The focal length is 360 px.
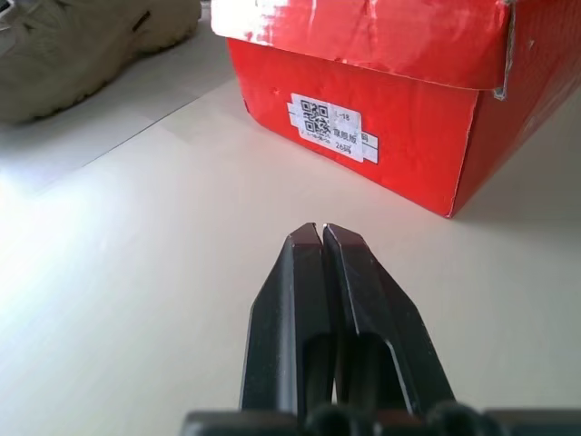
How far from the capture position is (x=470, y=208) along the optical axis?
17.5 centimetres

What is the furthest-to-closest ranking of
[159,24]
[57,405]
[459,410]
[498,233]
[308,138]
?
[159,24] > [308,138] > [498,233] > [57,405] > [459,410]

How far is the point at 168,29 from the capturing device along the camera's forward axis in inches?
12.17

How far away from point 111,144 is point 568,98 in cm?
30.0

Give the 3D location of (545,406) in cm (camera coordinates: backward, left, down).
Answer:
(-11.2, -8.1, 5.8)

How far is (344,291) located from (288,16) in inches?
5.54

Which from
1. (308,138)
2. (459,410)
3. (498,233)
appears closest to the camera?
(459,410)

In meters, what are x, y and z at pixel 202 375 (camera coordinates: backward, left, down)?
(-0.132, 0.032, 0.057)

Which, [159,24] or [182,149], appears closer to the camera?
[182,149]

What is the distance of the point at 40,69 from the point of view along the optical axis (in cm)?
25.6

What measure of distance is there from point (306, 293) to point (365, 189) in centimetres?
13.0

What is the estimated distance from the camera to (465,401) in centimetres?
11.5

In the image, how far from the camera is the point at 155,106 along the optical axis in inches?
10.99

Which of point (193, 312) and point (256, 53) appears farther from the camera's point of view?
point (256, 53)

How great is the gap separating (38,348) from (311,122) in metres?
0.164

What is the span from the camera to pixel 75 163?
0.801 ft

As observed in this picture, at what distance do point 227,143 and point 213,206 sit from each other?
0.186ft

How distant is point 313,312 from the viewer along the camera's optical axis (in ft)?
0.209

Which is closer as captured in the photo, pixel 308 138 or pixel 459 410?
pixel 459 410

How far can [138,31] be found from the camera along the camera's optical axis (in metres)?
0.292

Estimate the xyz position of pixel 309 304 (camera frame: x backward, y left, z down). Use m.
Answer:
(-0.065, -0.004, 0.015)

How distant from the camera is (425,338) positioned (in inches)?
2.45

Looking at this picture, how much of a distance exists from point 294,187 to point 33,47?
22.0cm
